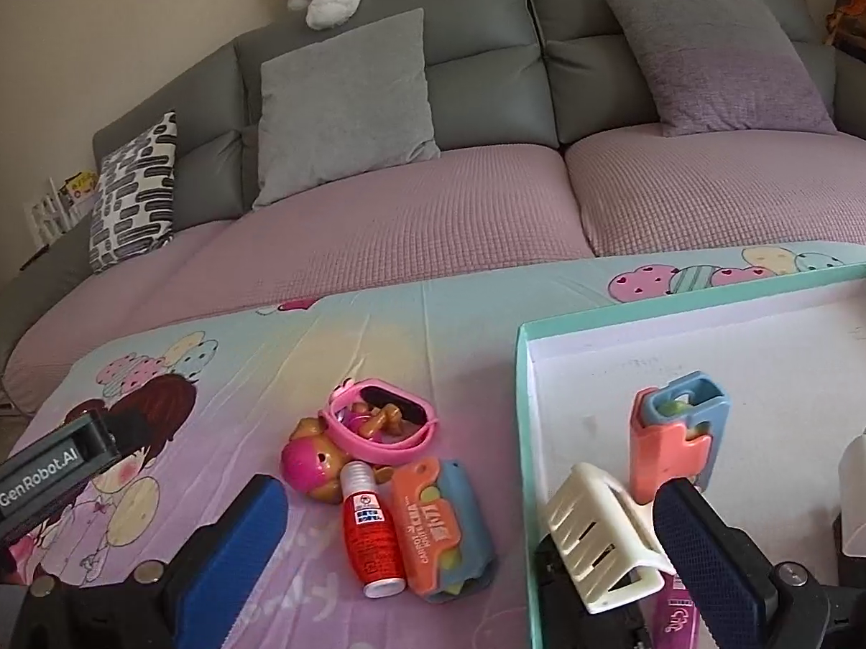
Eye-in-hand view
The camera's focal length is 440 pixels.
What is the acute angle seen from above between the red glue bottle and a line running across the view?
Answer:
79 degrees
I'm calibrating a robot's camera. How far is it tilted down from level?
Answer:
34 degrees
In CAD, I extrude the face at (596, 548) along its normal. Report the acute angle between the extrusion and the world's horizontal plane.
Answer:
41 degrees
